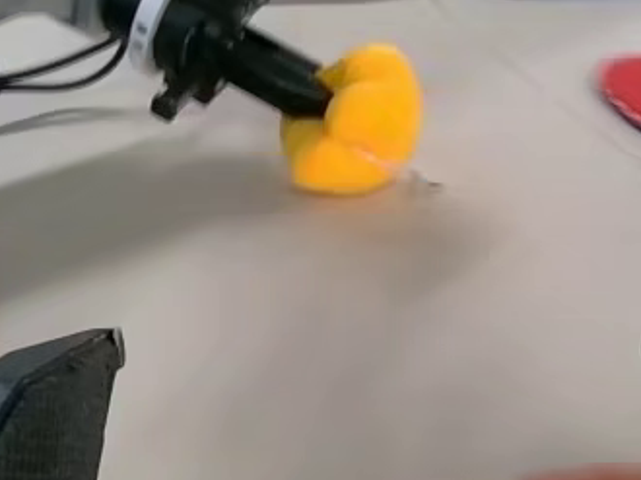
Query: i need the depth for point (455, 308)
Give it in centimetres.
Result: 35.7 cm from the camera.
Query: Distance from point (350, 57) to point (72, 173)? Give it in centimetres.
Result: About 16.5 cm, straight-line.
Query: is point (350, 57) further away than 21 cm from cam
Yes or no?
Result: yes
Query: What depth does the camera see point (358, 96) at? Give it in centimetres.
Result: Roughly 39.5 cm.
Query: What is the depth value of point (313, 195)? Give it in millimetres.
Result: 430 mm.
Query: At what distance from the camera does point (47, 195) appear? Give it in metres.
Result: About 0.415 m from the camera.
